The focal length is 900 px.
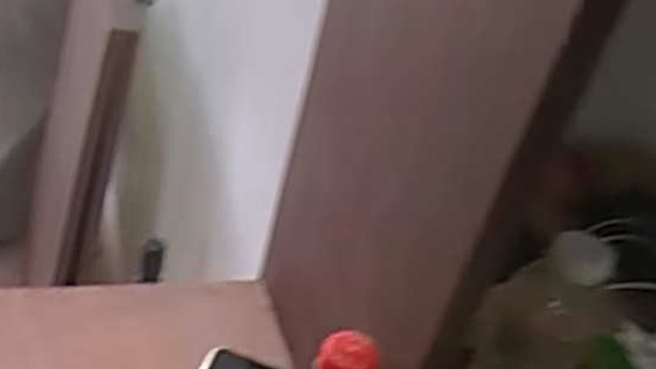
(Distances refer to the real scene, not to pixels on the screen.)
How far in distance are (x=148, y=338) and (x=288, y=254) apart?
0.430 ft

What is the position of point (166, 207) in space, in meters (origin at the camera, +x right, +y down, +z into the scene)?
(-0.300, 0.044, 1.646)

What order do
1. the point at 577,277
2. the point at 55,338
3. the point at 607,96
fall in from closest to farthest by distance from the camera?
the point at 577,277 < the point at 55,338 < the point at 607,96

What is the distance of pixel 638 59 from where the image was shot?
2.517 ft

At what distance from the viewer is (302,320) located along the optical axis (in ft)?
2.41

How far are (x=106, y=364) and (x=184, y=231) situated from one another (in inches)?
39.62

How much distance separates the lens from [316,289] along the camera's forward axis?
723mm

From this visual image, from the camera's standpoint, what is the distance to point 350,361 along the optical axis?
1.564ft

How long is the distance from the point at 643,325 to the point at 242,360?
0.27 metres

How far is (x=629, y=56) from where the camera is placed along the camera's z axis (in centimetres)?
76.4

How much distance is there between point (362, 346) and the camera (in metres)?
0.48

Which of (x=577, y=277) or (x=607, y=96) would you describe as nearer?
(x=577, y=277)

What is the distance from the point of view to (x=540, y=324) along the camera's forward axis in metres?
0.55

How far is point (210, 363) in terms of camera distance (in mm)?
683

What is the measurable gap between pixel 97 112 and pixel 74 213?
8.95 inches

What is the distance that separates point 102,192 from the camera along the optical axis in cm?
164.7

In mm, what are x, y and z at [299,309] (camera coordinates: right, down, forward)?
(-25, 101, 734)

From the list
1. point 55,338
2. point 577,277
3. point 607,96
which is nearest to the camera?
point 577,277

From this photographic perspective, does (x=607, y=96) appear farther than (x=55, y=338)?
Yes

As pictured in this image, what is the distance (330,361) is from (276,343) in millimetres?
257

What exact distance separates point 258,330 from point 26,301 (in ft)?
0.62

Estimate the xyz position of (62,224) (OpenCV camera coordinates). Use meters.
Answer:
(-0.508, 0.078, 1.672)
